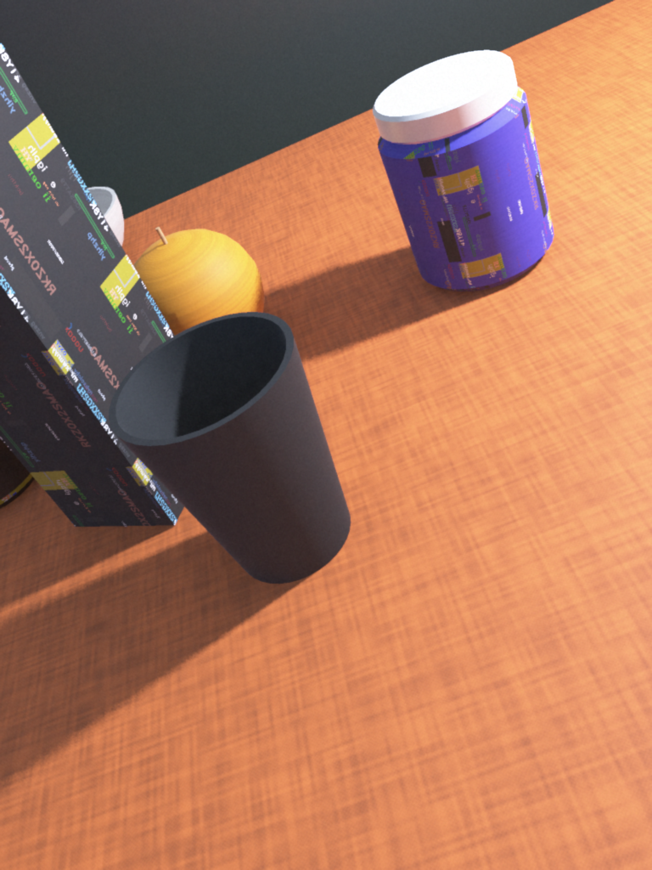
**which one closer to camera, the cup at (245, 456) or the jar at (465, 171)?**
The cup.

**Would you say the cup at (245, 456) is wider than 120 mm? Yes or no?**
No.

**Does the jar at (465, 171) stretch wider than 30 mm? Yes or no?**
Yes.

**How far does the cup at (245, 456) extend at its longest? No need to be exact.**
112 mm.

